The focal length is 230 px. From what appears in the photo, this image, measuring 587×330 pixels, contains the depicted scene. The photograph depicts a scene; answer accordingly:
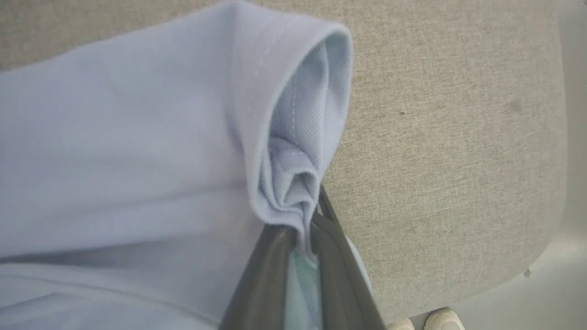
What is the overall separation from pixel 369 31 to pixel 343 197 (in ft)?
0.313

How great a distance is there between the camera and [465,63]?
5.19 inches

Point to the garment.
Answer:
[114, 137]

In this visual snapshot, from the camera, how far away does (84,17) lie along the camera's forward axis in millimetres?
105

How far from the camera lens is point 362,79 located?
0.129 meters

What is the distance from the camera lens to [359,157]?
0.432ft

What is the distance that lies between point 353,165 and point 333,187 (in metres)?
0.017

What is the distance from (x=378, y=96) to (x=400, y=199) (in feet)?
0.204

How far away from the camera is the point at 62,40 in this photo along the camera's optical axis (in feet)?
0.341

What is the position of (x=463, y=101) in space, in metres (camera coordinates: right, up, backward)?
(0.100, 0.037, -0.132)

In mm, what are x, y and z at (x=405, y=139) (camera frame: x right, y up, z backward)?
(65, 14, -132)

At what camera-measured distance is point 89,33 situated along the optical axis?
10.6cm

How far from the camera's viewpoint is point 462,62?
5.19 inches

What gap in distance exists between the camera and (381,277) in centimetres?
13.9

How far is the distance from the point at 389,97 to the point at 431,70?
0.031 meters
